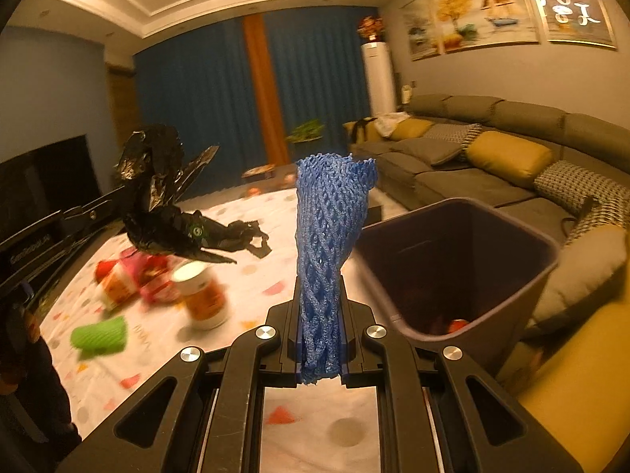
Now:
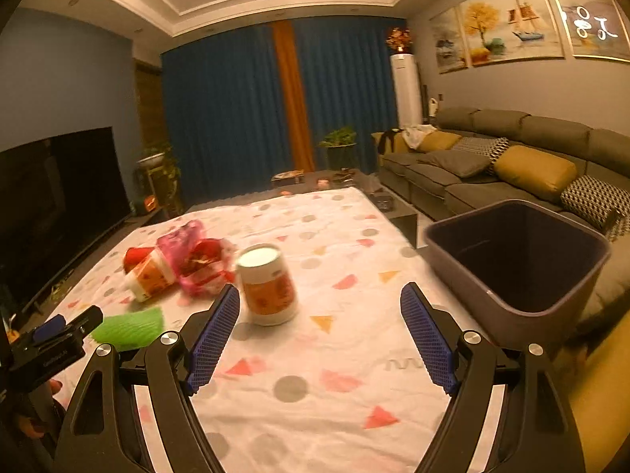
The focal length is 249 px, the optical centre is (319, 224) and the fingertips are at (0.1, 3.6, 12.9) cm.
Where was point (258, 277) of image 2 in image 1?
[188, 289]
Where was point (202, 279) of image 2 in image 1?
[154, 289]
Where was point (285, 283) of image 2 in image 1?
[213, 293]
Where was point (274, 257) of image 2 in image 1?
[200, 271]
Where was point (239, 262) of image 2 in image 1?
[174, 275]
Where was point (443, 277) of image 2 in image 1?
[367, 286]
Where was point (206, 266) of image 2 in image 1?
[156, 277]
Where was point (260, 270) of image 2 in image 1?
[188, 283]
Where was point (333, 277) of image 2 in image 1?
[266, 283]
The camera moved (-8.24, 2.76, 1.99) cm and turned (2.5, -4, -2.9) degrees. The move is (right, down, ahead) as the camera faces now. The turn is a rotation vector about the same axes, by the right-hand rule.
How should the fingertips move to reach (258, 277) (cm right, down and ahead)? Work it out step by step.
In image 1: (188, 289)
Lens distortion: too large to triangulate
Depth by eye ≈ 25.6 cm
Right of the camera ≈ -6.5 cm
Down from the camera ≈ 5.6 cm
Offset = (right, down, depth) - fingertips = (-6.5, 5.6, 25.6) - (0.1, 3.6, 12.9) = (-6.6, 2.0, 12.7) cm
Between the fingers? no
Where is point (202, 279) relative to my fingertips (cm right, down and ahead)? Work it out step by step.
In image 1: (154, 289)
Lens distortion: too large to triangulate
Depth by eye ≈ 32.6 cm
Right of the camera ≈ -17.1 cm
Down from the camera ≈ 7.9 cm
Offset = (right, down, depth) - fingertips = (-17.1, 7.9, 32.6) - (0.1, 3.6, 12.9) = (-17.2, 4.3, 19.7) cm
Between the fingers? no
